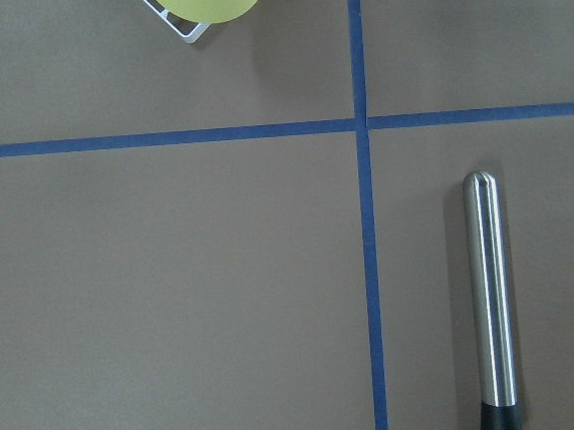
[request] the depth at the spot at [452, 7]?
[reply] 35.8 cm
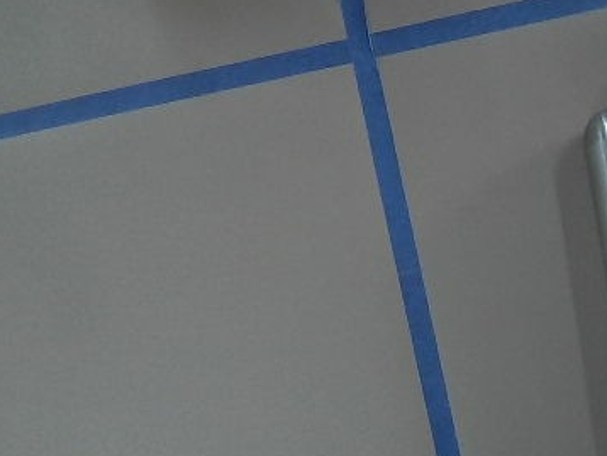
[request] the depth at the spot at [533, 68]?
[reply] 31.3 cm
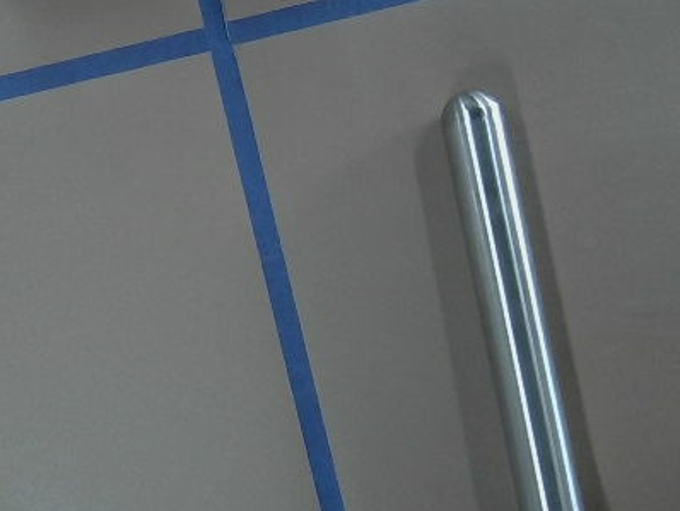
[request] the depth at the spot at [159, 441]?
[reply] 33.1 cm
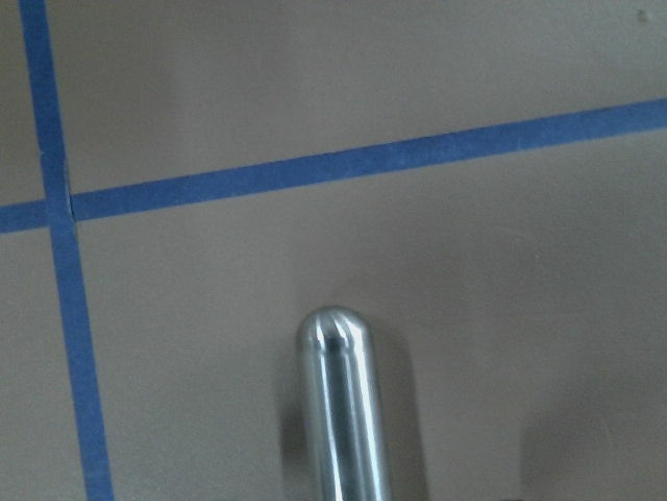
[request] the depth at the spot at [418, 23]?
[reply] 16.2 cm
